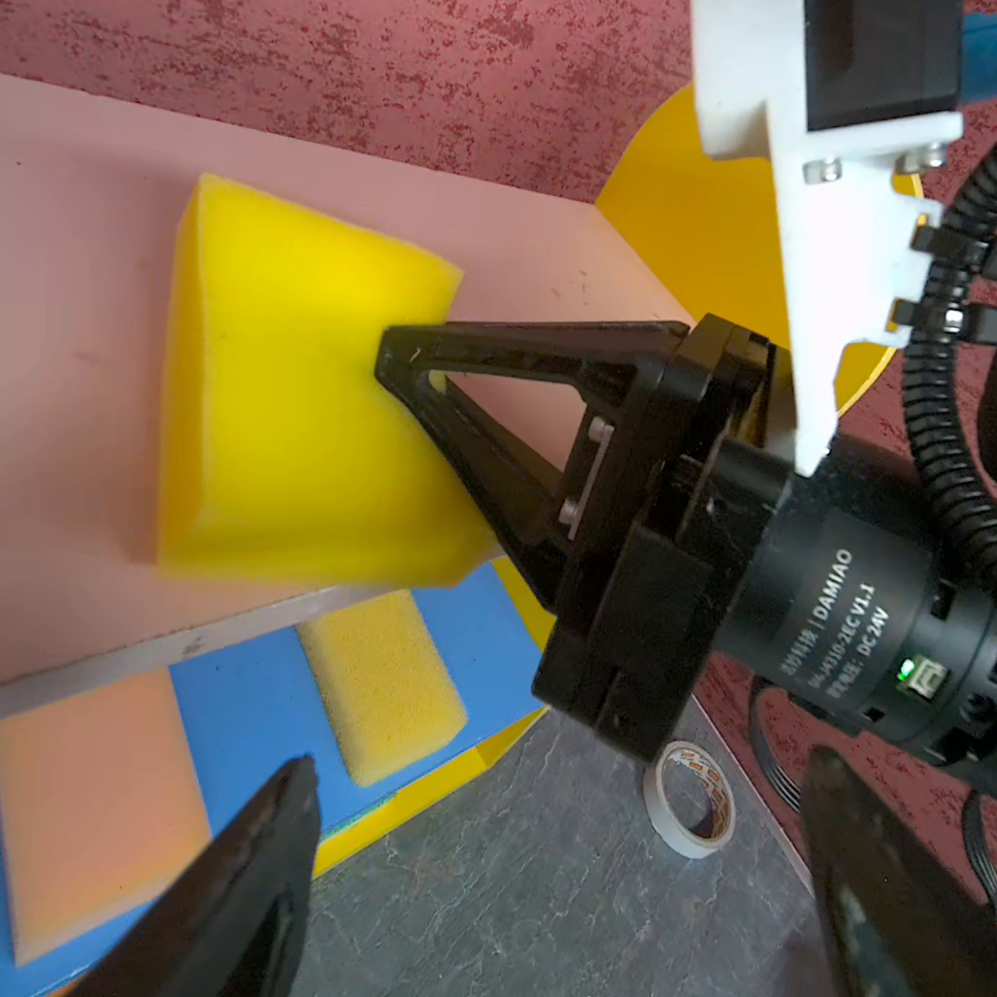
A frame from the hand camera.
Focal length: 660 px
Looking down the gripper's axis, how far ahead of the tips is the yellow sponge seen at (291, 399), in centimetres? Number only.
7.9
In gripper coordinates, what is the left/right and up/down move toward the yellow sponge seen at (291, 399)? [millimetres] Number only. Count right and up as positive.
[-62, 21]
